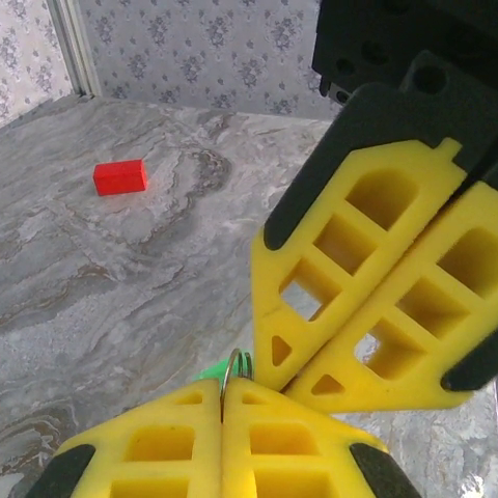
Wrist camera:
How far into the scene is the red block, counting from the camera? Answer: 49.7 centimeters
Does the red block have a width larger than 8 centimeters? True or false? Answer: False
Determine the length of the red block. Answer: 6.3 centimeters
